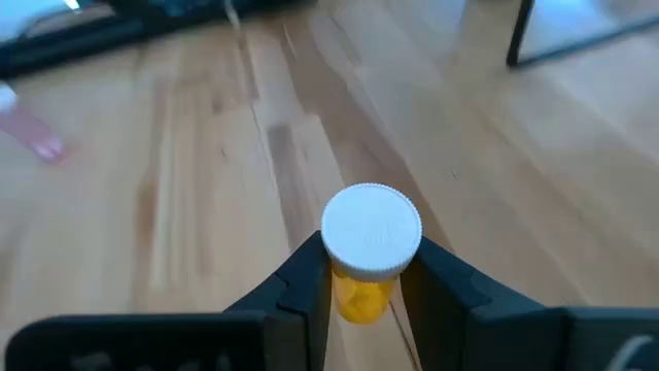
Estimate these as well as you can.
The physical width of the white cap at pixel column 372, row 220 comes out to 1.0 inches.
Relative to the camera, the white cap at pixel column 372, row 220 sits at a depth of 3.4 inches.
